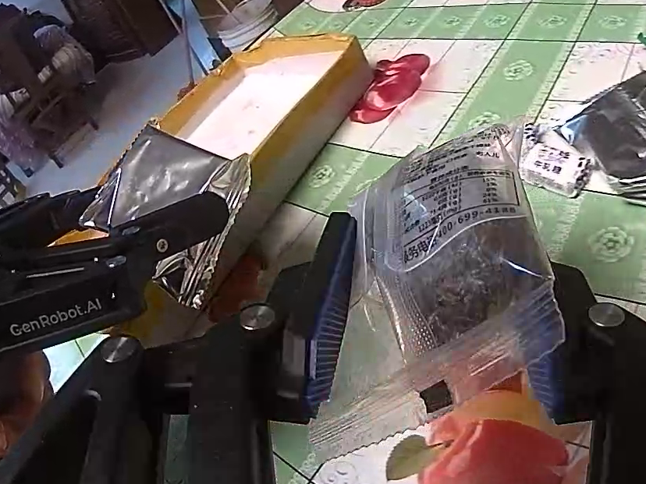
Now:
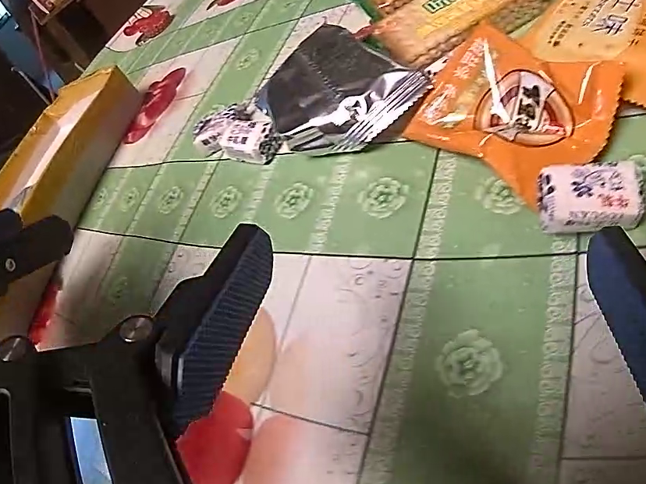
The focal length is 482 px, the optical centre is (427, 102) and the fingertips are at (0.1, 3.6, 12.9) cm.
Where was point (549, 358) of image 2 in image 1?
out of view
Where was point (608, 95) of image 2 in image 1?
out of view
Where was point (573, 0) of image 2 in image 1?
out of view
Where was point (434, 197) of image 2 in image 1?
out of view
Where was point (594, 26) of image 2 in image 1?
out of view
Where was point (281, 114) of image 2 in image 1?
[611, 157]
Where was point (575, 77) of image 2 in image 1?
out of view
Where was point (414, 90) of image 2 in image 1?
out of view
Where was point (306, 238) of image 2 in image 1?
[631, 285]
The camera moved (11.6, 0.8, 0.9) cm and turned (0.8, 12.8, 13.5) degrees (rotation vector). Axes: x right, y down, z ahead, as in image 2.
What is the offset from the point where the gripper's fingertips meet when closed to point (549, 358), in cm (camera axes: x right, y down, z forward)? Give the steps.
Same point in image 1: out of view, so can't triangulate
Estimated depth: about 12.7 cm
Right of the camera: about 3.7 cm
Down from the camera: about 7.7 cm
From the fingertips = (right, down, depth) - fingertips = (3.7, 7.7, 12.7) - (0.1, 3.6, 12.9) = (3.6, 4.1, -0.2) cm
If I closed now, would that point be between the fingertips? no
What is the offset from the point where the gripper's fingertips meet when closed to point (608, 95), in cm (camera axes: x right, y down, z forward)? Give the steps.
Same point in image 1: out of view, so can't triangulate
Estimated depth: about 17.0 cm
Right of the camera: about 6.7 cm
Down from the camera: about -0.2 cm
From the fingertips = (right, down, depth) - fingertips = (6.7, -0.2, 17.0) - (0.1, 3.6, 12.9) = (6.6, -3.8, 4.1) cm
If I closed now, would that point be between the fingertips? no
